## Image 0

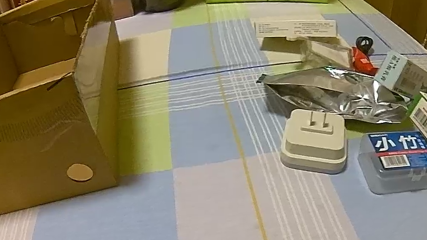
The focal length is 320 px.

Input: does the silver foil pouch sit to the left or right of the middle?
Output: Right.
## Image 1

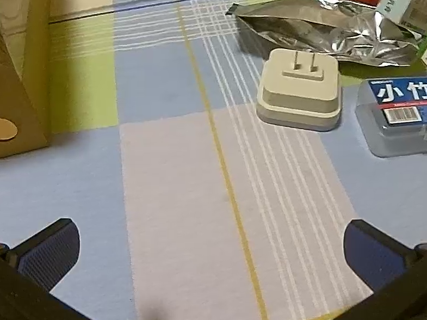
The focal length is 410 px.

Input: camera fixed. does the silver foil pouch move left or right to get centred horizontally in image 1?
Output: Left.
